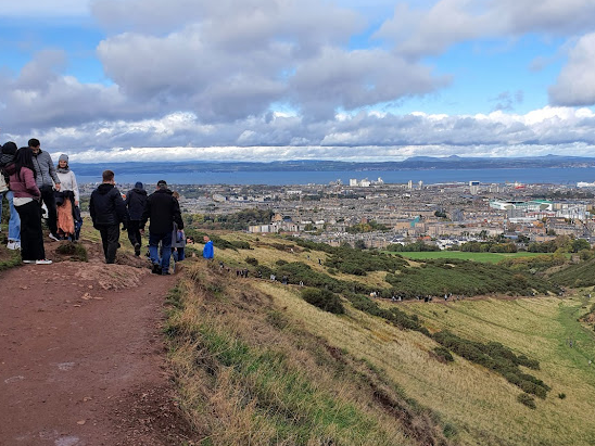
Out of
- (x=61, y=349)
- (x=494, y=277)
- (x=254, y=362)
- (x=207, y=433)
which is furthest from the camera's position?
(x=494, y=277)

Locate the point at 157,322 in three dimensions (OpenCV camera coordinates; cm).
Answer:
(-213, 154, 784)

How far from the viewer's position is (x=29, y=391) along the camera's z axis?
18.0ft

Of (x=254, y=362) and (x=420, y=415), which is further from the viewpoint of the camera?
(x=420, y=415)

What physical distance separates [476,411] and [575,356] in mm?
13276

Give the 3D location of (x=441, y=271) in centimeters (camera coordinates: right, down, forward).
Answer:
(1216, 413, 4069)

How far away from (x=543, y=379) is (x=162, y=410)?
782 inches

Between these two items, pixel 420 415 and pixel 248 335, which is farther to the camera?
pixel 420 415

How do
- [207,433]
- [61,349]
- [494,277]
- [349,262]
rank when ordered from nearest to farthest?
1. [207,433]
2. [61,349]
3. [349,262]
4. [494,277]

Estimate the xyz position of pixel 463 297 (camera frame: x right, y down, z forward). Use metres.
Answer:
(11.40, 5.16, 33.05)

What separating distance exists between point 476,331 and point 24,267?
22812mm

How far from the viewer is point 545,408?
677 inches

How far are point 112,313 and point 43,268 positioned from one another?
2.73m

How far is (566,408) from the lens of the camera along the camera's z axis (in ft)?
58.4

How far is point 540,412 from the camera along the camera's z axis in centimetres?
1668

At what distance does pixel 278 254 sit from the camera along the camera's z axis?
107 ft

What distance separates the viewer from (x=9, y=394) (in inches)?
211

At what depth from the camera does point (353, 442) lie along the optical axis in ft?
21.8

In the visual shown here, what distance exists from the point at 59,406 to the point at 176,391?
1.17 m

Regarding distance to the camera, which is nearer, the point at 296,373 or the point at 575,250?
the point at 296,373

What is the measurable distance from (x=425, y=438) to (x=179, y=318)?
256 inches

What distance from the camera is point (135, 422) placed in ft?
16.5

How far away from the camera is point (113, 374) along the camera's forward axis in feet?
19.8
